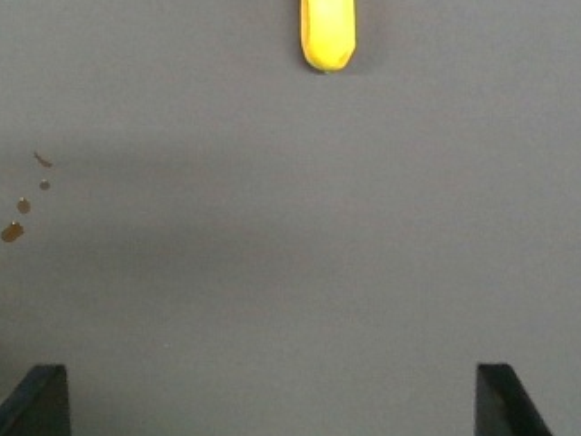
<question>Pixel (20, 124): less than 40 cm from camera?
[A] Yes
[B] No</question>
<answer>B</answer>
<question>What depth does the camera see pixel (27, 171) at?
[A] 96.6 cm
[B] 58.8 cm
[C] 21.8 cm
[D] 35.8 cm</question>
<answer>B</answer>
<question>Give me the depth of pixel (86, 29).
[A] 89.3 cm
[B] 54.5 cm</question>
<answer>B</answer>
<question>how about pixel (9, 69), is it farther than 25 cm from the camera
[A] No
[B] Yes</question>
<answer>B</answer>
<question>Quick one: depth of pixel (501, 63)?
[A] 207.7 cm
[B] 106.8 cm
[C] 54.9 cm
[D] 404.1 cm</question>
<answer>C</answer>
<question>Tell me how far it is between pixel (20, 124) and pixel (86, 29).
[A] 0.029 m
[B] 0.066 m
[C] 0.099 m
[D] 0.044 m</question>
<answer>C</answer>
